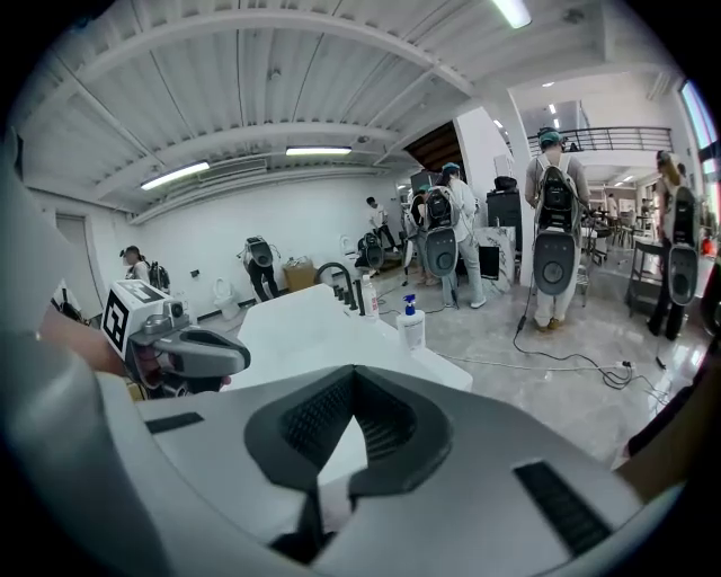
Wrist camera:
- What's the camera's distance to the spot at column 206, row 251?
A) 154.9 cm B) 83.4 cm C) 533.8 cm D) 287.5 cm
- D)
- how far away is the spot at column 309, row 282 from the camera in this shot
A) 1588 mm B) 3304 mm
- B)
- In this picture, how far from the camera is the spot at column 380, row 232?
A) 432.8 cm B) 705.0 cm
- A)
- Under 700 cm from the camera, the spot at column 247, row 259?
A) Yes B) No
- A)
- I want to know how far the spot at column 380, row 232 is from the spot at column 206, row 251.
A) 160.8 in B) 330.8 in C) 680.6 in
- A)
